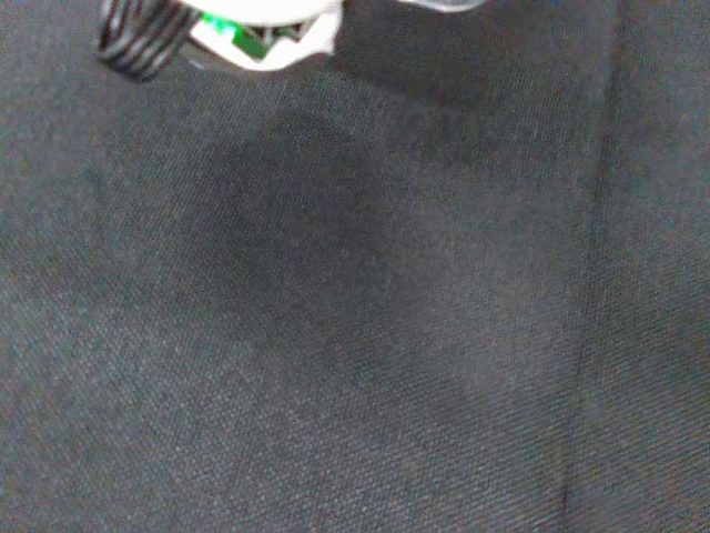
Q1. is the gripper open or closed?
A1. Can't tell from this view.

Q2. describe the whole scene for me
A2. The view is mostly an empty dark grey textured surface, with a seam or crease running down the right side and soft shadows across it. At the top edge there's part of a white housing with a green area inside, next to a bundle of black loops. A bit of another pale, shiny object is cut off at the top to the right of it.

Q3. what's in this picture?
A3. A dark grey woven fabric-like surface fills most of the view, with part of a white device and some black coiled or ribbed material at the top edge.

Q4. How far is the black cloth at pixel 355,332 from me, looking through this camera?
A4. approximately 4.5 inches

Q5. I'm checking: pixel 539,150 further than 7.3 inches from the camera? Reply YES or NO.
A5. NO

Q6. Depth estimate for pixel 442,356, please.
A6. approximately 4.5 inches

